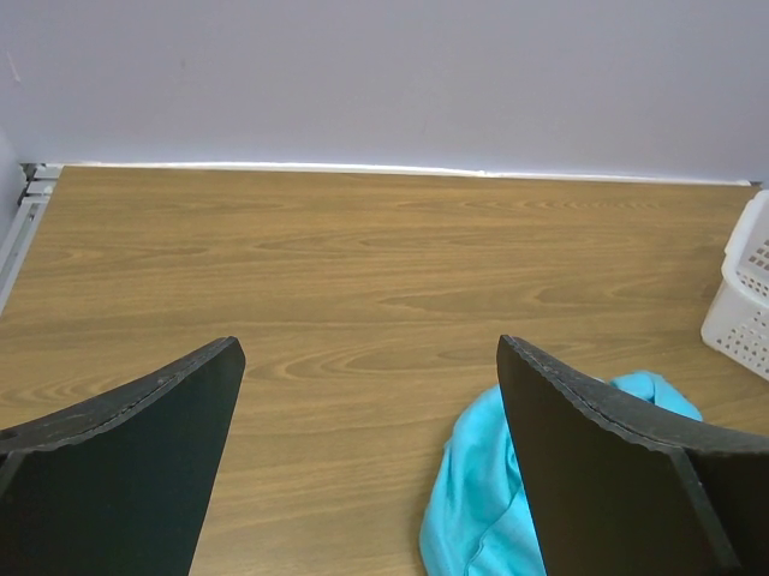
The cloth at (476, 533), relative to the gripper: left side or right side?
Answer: Right
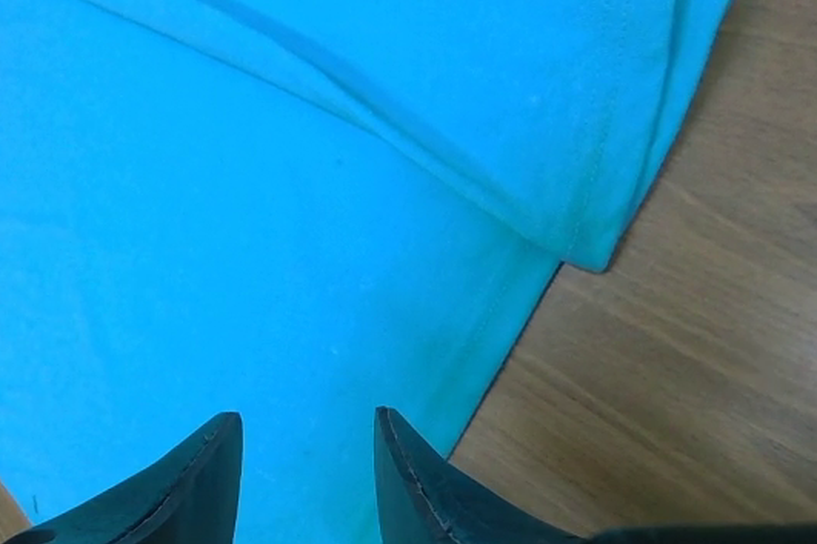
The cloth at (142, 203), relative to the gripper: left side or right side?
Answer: Left
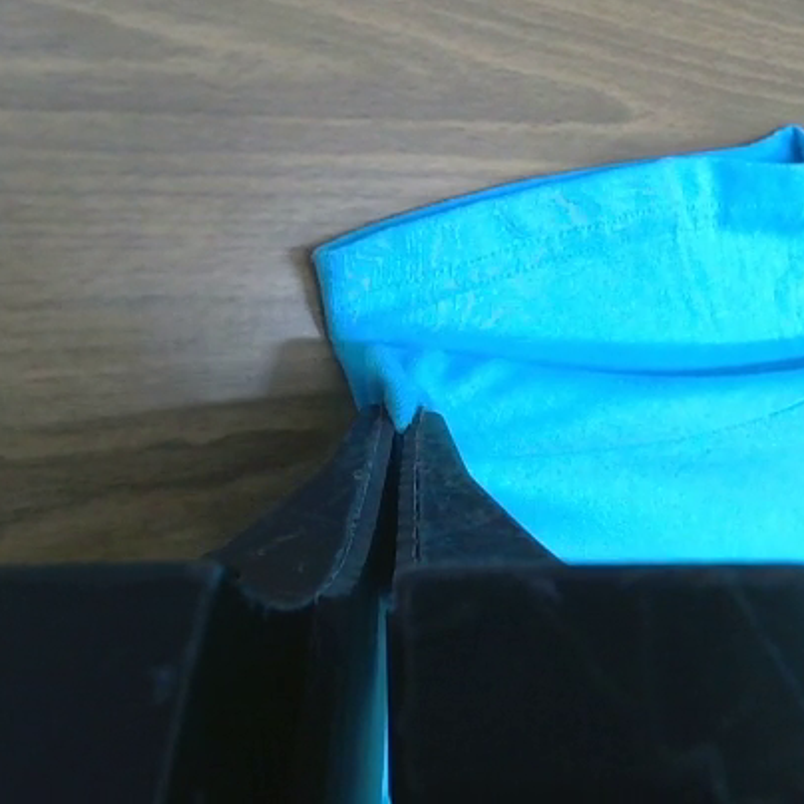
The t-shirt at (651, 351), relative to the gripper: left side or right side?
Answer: Right
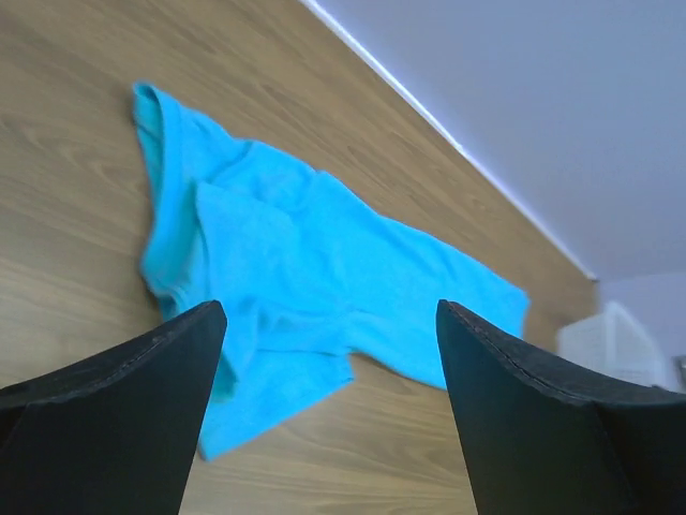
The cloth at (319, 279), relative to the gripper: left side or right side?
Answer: Left
